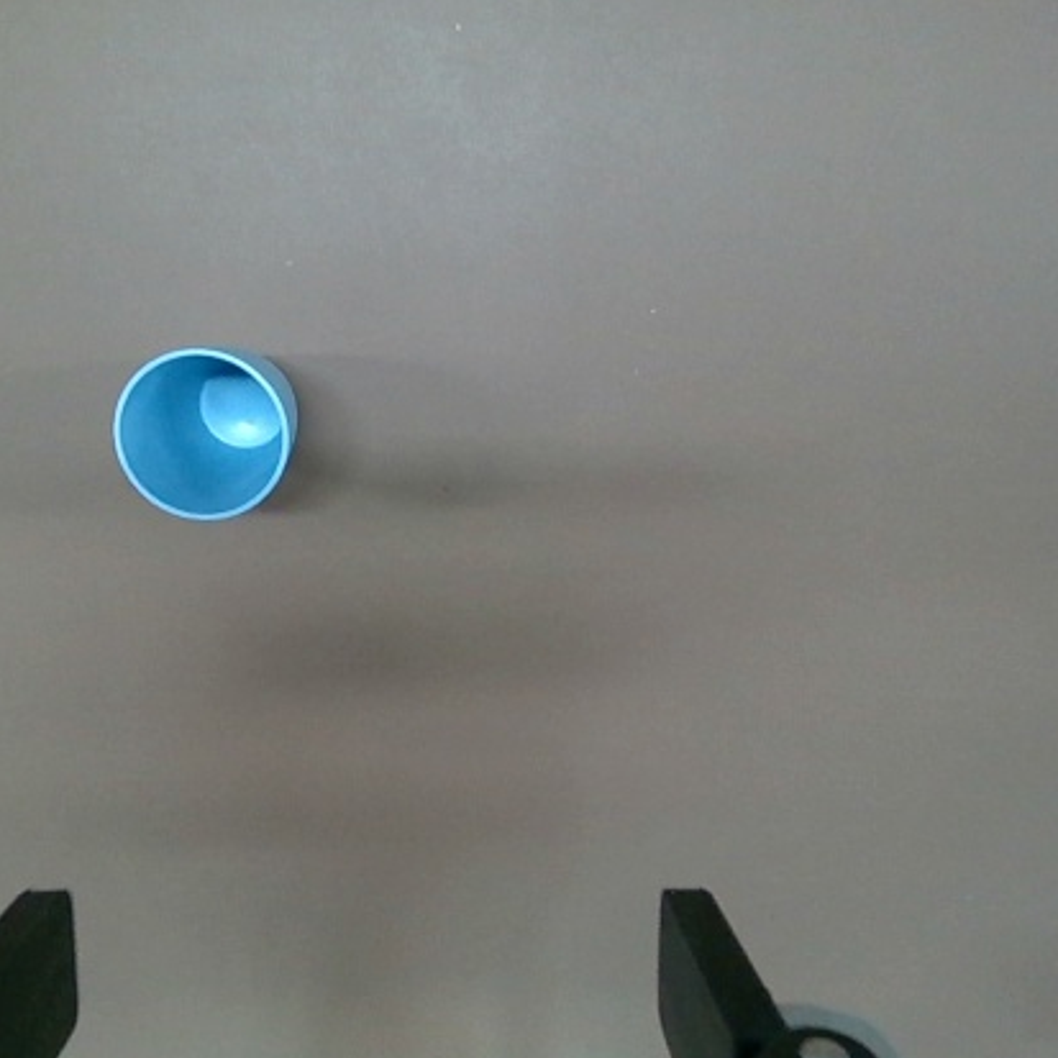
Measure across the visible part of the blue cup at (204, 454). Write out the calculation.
Physical span ≈ 8.7 cm
Endpoints: (204, 349), (204, 518)
Span in the image = 518 - 349 = 169 px
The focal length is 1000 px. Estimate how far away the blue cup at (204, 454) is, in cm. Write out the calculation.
Depth = focal length * physical span / span in the image = 1000 * 8.7 / 169 = 51.5 cm
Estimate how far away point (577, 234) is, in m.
0.518
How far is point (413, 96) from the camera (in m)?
0.497
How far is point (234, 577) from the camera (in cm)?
57.8
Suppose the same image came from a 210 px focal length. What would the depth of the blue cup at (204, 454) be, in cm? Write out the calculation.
Depth = focal length * physical span / span in the image = 210 * 8.7 / 169 = 10.8 cm
